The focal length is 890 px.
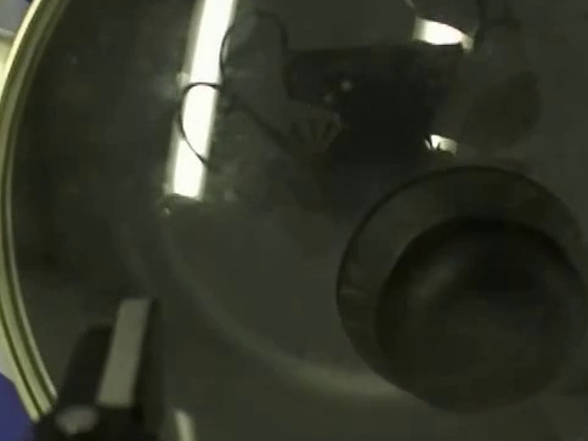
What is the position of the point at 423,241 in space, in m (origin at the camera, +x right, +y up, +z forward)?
(0.029, -0.005, 0.202)

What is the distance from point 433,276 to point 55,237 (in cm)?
12.6

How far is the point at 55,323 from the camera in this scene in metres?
0.27

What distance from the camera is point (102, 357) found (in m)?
0.13

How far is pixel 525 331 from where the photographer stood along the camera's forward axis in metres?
0.20

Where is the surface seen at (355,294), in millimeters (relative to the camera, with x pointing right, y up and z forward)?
(14, -18, 213)

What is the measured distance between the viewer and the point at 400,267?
7.98 inches

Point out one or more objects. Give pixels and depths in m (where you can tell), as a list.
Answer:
- knob (482, 310): 0.198 m
- lid (246, 280)

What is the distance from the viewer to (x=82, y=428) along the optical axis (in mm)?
111

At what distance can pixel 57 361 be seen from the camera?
0.863 ft

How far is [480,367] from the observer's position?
20.2 cm

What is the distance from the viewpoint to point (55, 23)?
0.754 feet
